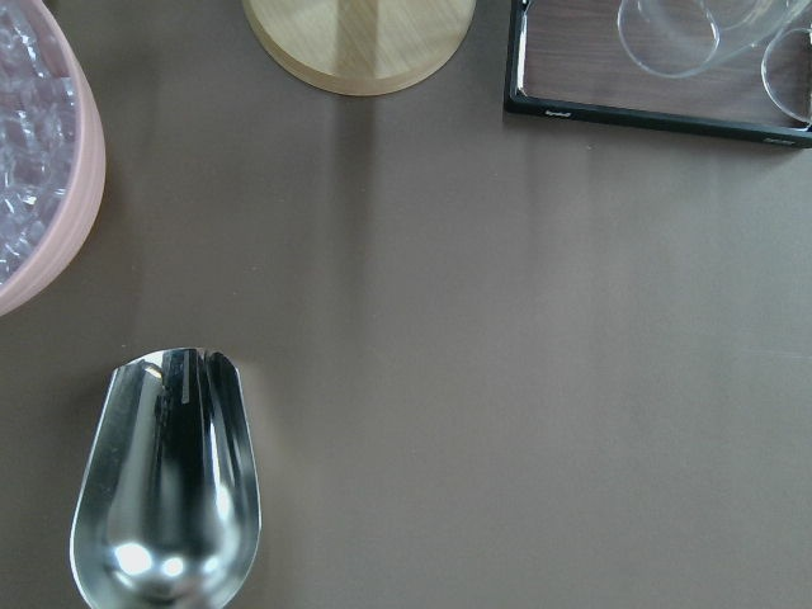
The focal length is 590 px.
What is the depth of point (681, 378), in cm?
36.2
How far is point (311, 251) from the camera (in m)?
0.36
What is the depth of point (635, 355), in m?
0.36
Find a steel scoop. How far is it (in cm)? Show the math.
Position in the image: (165, 536)
Endpoints: (84, 478), (255, 478)
Apparent span = 255 - 84 = 171 px
Actual span ≈ 8.8 cm
Depth = focal length · actual span / apparent span = 590 · 8.8 / 171 = 30.4 cm
